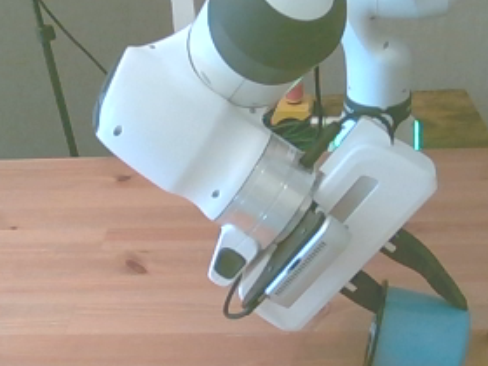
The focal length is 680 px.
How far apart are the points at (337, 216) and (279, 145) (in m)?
0.07
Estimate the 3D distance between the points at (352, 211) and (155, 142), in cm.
16.1
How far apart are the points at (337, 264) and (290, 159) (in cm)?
9.9
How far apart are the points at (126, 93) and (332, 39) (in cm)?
15.3
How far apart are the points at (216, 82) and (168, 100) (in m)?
0.05
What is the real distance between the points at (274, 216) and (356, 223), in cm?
6.8
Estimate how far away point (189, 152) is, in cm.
49.9
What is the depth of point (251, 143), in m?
0.51
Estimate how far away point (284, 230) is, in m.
0.54
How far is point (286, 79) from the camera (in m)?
0.50
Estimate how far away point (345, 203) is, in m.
0.53
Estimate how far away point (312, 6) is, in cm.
45.8
